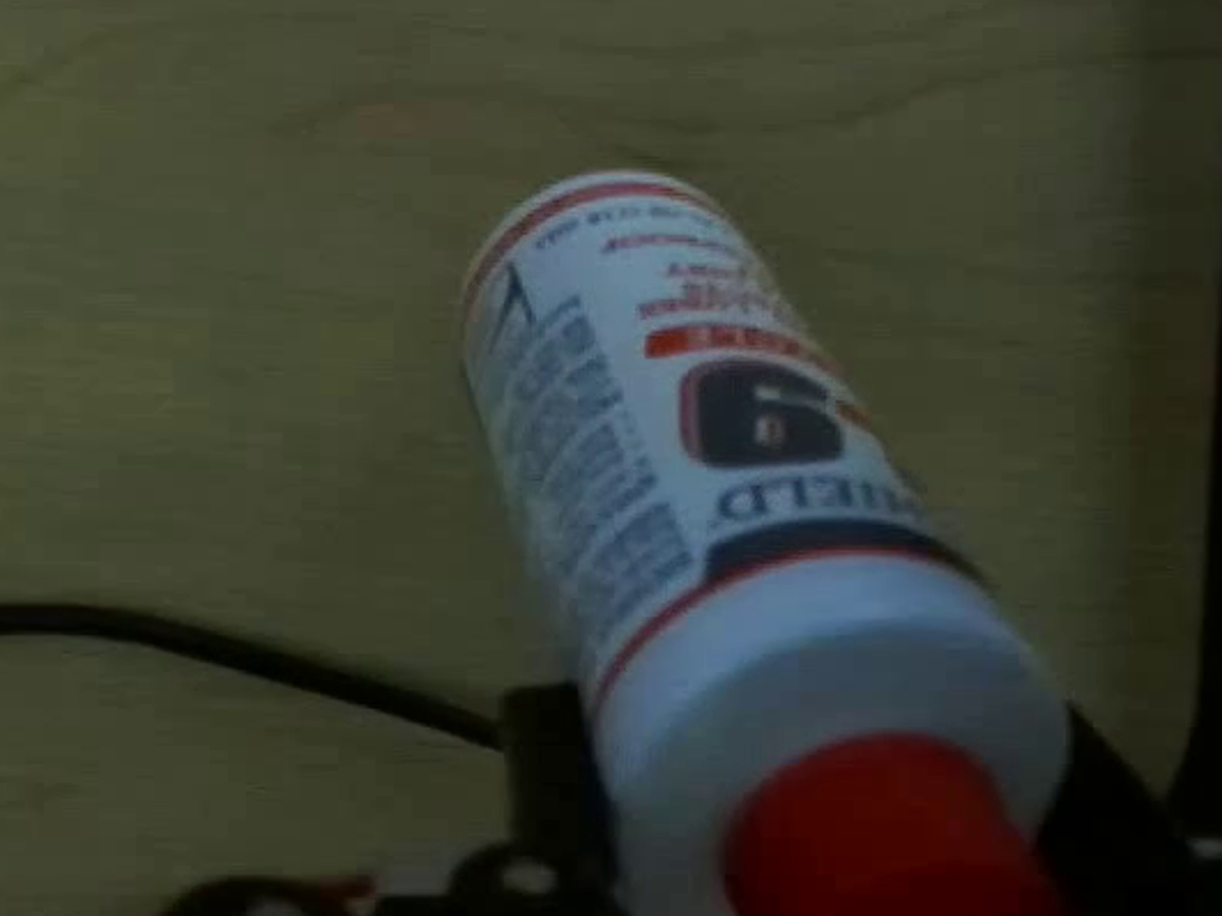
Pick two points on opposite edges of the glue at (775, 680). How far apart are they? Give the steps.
Physical span ~ 3.7 cm
Opposite edges: (595, 737), (997, 612)
Span in pixels = sqrt((997 - 595)**2 + (737 - 612)**2) = 421 px
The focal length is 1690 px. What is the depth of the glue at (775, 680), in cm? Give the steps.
Depth = focal length * physical span / span in pixels = 1690 * 3.7 / 421 = 14.9 cm
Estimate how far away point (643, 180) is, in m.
0.202
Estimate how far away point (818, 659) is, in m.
0.144
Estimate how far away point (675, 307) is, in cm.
18.1
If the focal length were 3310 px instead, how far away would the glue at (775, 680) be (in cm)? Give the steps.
Depth = focal length * physical span / span in pixels = 3310 * 3.7 / 421 = 29.1 cm
